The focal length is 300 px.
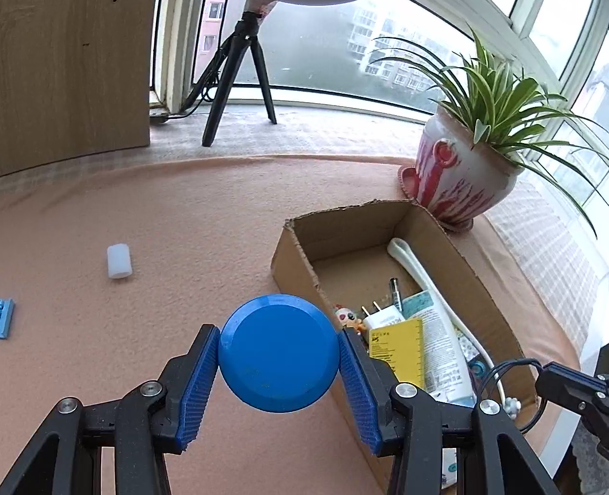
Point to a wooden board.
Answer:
(23,47)

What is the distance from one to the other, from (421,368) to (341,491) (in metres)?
0.115

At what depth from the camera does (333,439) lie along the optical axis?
18.9cm

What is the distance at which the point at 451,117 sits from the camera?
32.3 cm

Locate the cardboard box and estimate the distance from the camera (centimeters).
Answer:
[301, 258], 20.8 centimeters

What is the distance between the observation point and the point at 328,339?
0.111 meters

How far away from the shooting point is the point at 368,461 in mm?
181

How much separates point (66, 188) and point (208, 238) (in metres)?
0.189

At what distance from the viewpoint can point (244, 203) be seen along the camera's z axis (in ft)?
1.043

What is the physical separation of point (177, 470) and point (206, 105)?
0.514 m

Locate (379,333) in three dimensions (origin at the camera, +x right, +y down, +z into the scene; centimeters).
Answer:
(5.7, 6.4, 21.0)

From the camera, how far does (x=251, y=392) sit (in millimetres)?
101

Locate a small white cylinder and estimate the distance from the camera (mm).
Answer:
(120, 263), 216 mm

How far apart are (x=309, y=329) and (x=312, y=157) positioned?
1.136ft

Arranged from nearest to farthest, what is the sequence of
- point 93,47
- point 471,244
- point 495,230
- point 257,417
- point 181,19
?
point 257,417
point 93,47
point 181,19
point 471,244
point 495,230

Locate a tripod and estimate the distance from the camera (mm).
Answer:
(233,57), 322 mm

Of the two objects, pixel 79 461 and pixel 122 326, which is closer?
pixel 79 461

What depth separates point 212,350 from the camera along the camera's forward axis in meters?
0.106

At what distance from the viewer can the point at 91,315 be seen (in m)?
0.188

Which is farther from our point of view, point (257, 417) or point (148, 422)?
point (257, 417)

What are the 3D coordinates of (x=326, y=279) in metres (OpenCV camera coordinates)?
(0.021, 0.030, 0.278)

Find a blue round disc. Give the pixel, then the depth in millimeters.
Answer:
(280, 354), 106 millimeters
